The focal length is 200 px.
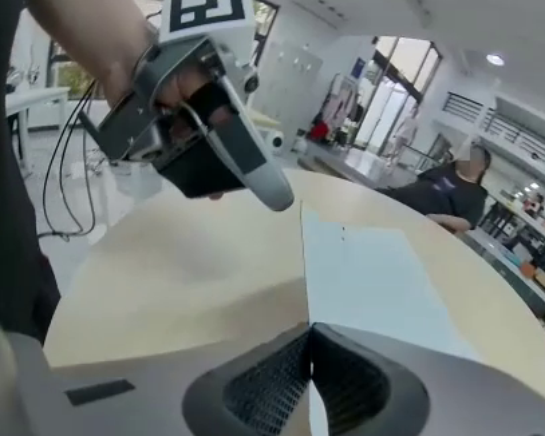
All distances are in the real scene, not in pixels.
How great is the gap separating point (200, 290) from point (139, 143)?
0.484 ft

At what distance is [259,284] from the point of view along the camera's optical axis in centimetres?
22.9

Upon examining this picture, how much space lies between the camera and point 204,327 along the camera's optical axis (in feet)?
0.57

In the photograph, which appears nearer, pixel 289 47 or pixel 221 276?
pixel 221 276

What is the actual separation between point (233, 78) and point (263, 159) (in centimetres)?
8.6

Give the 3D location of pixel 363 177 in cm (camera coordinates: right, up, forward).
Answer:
(140.2, 65.8, 291.3)

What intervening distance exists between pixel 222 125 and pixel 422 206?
4.984 ft

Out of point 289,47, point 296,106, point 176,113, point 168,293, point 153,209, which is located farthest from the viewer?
point 296,106

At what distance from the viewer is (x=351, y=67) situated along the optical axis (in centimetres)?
365.2

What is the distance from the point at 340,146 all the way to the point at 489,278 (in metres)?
4.90

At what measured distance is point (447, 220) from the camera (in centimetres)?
107.4

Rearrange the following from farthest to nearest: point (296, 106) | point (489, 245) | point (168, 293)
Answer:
point (296, 106), point (489, 245), point (168, 293)

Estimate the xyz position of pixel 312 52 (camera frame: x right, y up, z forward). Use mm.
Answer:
(627, 3189, 3239)

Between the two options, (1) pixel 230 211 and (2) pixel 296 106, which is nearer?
(1) pixel 230 211

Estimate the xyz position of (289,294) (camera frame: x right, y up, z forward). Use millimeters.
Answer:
(18, -89, 224)

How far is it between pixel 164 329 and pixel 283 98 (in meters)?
3.77

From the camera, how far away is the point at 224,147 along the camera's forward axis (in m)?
0.15

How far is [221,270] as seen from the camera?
0.769 ft

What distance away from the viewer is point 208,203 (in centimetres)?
34.3

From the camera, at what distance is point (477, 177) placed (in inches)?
40.05

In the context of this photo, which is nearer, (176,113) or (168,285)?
(176,113)

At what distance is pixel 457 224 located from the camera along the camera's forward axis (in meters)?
1.04
